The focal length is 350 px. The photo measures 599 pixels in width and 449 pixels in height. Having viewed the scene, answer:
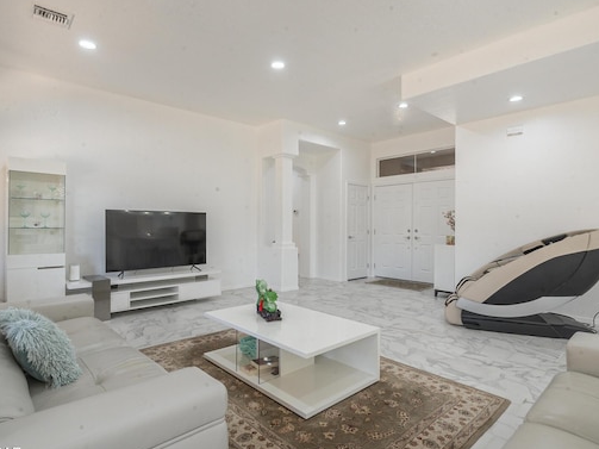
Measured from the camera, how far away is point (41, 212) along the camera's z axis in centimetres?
384

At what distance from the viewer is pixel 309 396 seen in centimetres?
217

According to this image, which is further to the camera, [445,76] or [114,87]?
[114,87]

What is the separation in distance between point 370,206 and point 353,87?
3444 millimetres

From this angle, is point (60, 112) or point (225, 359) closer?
point (225, 359)

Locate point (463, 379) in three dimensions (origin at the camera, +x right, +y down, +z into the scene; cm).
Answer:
(117, 110, 250)

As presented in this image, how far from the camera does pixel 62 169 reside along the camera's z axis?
3.79 meters

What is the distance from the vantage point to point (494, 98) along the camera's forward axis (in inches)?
153

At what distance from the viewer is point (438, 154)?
642 centimetres

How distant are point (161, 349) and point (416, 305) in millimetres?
3236

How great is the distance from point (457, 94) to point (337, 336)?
2944 mm

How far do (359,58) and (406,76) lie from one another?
0.71m

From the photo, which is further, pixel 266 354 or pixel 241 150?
pixel 241 150

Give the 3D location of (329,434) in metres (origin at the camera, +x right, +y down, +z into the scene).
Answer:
(0.16, 1.10, 1.84)

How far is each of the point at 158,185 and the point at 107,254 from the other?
1.21m

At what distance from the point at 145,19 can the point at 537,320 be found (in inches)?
178

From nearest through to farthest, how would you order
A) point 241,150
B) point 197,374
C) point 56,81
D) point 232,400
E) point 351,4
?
1. point 197,374
2. point 232,400
3. point 351,4
4. point 56,81
5. point 241,150

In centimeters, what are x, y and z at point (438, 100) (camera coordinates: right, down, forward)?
(156, -139, 391)

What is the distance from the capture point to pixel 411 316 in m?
4.18

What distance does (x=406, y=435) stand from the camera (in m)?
1.84

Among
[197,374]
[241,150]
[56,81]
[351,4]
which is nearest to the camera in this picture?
[197,374]

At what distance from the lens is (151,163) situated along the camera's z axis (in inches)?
189

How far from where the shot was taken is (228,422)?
6.45 feet
